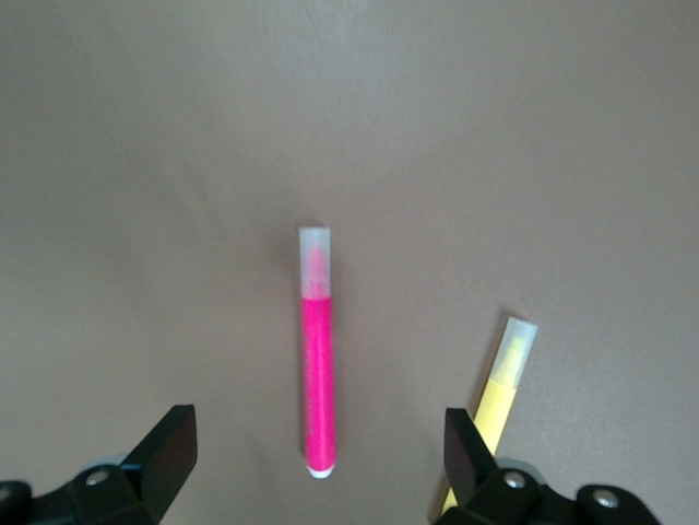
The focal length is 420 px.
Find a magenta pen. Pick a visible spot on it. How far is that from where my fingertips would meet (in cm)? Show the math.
Where the fingertips would meet: at (324, 418), depth ≈ 16.4 cm
Magenta pen: at (318, 362), depth ≈ 21.4 cm
Ahead = object depth - fingertip depth = 21.4 - 16.4 = 5.0 cm
Right of the fingertips ≈ -0.6 cm
Down from the fingertips ≈ -1.0 cm
Distance = √(ahead² + right² + down²) = √(5.0² + (-0.6)² + (-1.0)²) = 5.1 cm
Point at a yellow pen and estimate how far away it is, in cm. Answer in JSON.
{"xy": [501, 387], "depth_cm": 21.9}
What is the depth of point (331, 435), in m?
0.22
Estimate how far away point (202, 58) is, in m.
0.21
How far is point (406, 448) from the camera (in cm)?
23.0
